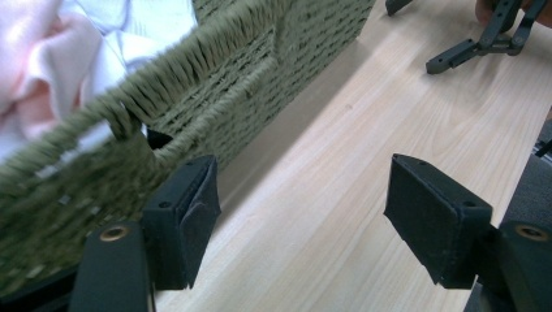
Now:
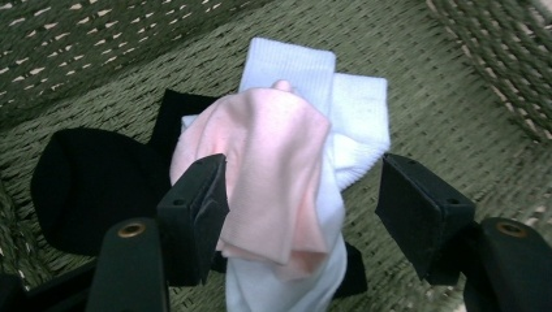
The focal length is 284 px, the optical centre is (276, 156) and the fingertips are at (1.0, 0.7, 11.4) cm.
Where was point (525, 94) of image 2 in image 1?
out of view
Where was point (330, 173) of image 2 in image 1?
[116, 65]
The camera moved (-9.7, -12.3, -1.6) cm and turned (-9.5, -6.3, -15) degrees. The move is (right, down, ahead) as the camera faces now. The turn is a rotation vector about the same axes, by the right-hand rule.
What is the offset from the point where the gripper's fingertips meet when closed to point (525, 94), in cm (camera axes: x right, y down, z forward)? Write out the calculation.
In image 1: out of view, so can't triangulate
Estimated depth: about 23.9 cm
Right of the camera: about 21.2 cm
Down from the camera: about -5.3 cm
From the fingertips = (right, down, depth) - fingertips = (21.2, -5.3, 23.9) - (1.0, 0.7, 11.4) = (20.2, -6.0, 12.5) cm
Would the fingertips close on that exact spot? no
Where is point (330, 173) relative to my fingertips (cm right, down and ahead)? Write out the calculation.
In image 1: (116, 65)
Lens distortion: small
Corrected for the turn = (116, 65) rotated by (9.5, 6.3, 15) degrees = (179, -20)
Disparity in y = -20 - 173 = -193 px
Pixels from centre = -20 - 156 = -176 px
Depth = (focal length * move down - pixels from centre * move ahead) / disparity = (284 * (-12.3) - (-176) * (-1.6)) / (-193) = (-3493.2 - 281.6) / (-193) = -3774.8 / (-193) = 19.6 cm
Right of the camera = (x - centre x) * depth / focal length = (330 - 276) * 19.6 / 284 = 3.7 cm
Down from the camera = (y - centre y) * depth / focal length = (173 - 156) * 19.6 / 284 = 1.2 cm
From the fingertips = (right, down, depth) - fingertips = (3.7, 1.2, 19.6) - (1.0, 0.7, 11.4) = (2.7, 0.5, 8.2) cm
Would the fingertips close on that exact spot? no
